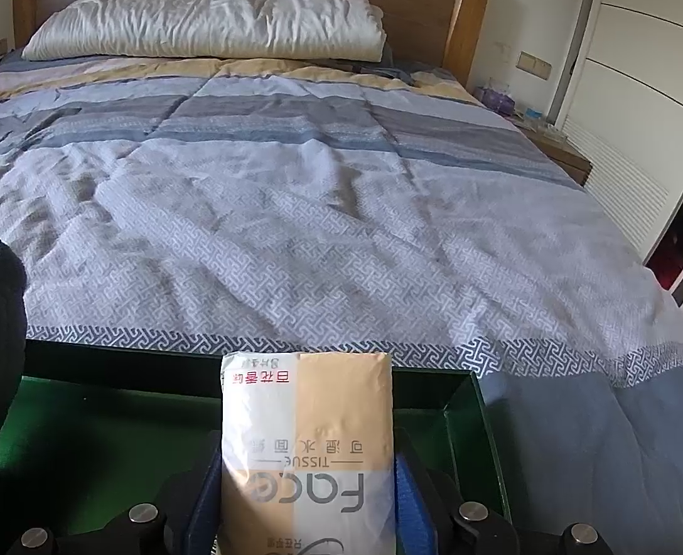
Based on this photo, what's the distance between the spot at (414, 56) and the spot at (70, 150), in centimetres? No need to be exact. 130 centimetres
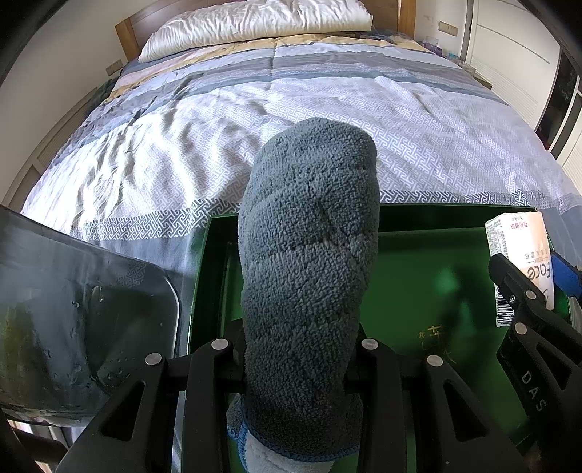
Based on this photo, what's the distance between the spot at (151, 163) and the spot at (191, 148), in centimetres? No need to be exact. 6 centimetres
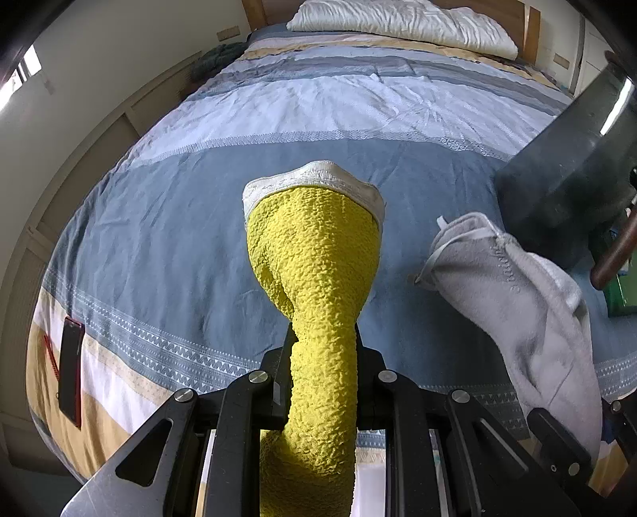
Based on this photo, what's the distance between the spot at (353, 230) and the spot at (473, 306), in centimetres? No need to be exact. 8 centimetres
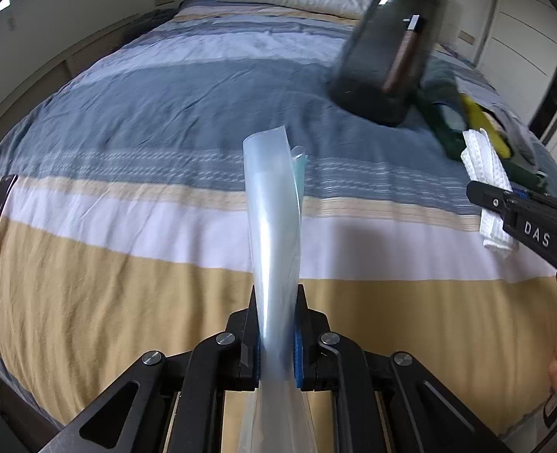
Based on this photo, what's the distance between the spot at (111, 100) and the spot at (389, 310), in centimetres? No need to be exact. 52 centimetres
